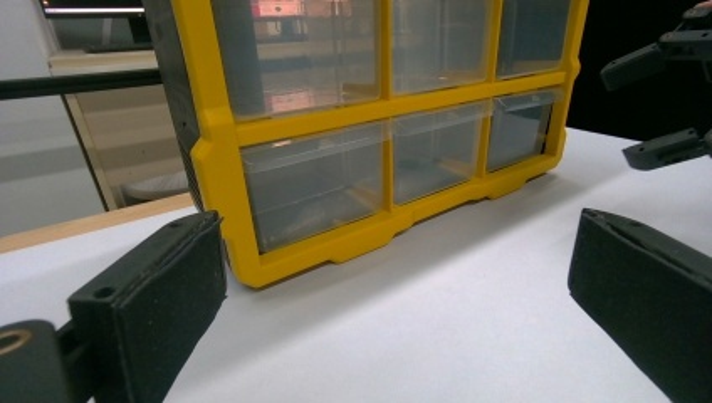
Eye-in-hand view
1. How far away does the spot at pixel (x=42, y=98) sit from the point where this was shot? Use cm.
The depth is 102.3 centimeters.
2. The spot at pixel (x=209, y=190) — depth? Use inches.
Maybe 8.4 inches.
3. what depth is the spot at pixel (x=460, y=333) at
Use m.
The spot at pixel (x=460, y=333) sits about 0.223 meters away.
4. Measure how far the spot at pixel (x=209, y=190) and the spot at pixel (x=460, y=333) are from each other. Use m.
0.174 meters
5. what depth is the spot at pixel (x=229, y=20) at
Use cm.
It's 20.1 centimeters away.
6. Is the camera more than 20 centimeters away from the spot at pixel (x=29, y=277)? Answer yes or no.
Yes
